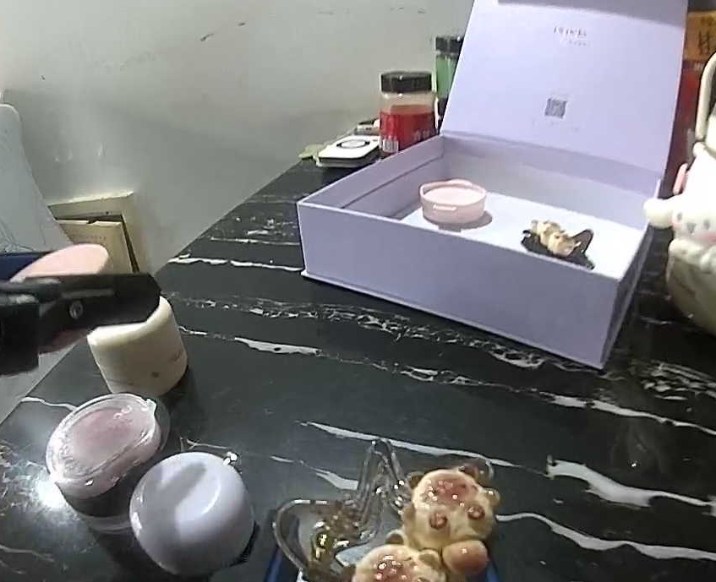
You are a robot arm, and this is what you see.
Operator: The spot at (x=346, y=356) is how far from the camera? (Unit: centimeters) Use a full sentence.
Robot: From the lens, the spot at (x=346, y=356) is about 30.5cm away.
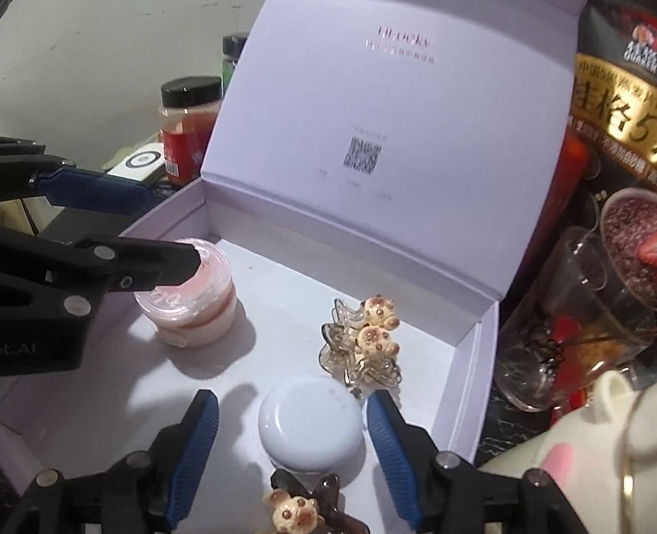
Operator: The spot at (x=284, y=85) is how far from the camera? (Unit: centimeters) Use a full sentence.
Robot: From the lens, the spot at (x=284, y=85) is about 19.7cm away.
